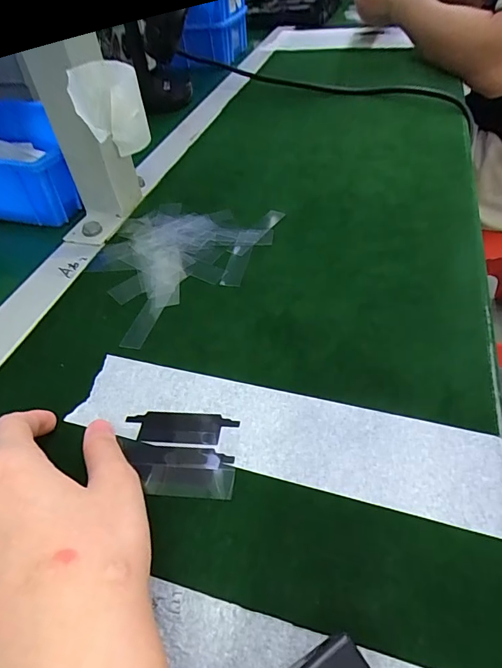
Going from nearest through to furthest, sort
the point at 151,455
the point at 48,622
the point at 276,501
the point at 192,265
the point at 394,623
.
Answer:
the point at 48,622 → the point at 394,623 → the point at 276,501 → the point at 151,455 → the point at 192,265

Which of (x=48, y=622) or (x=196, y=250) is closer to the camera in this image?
(x=48, y=622)

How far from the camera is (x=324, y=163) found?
45.5 cm

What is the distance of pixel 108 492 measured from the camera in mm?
171

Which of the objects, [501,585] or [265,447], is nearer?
[501,585]

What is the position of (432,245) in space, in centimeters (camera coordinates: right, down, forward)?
(14.3, -7.0, 33.5)

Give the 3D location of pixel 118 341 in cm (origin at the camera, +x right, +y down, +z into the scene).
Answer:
(-9.0, 0.5, 28.8)

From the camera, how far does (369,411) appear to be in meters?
0.23

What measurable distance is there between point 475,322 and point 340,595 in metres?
0.19

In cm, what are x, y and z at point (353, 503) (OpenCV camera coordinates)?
(4.8, 7.9, 19.9)

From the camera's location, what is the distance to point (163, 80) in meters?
0.62

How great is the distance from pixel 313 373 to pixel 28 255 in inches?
13.67

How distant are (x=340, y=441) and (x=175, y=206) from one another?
0.28 meters

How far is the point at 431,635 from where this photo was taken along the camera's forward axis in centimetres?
16.3

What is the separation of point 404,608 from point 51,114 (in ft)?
1.31

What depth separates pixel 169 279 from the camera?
0.33 metres

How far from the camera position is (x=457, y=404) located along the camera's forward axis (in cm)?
23.0

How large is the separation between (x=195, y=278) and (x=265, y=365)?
0.10m

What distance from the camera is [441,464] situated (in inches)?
8.19

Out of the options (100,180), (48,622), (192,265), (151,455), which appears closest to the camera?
(48,622)

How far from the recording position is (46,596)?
0.429ft

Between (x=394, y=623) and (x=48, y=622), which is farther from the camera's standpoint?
(x=394, y=623)

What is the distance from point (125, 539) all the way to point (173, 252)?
24.7cm
